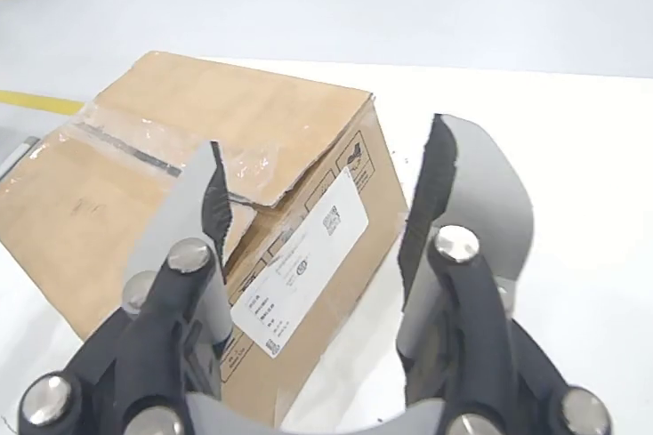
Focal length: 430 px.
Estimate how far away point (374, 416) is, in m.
0.32
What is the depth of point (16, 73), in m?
2.71
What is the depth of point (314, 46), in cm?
182.4
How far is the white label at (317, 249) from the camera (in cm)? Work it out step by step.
Physical size ≈ 12.9 cm
Edge pixels: (250, 337), (359, 196)
Size in pixels = √((359 − 250)² + (337 − 196)²) = 178 px
Depth = focal length × physical size / size in pixels = 430 × 12.9 / 178 = 31.2 cm
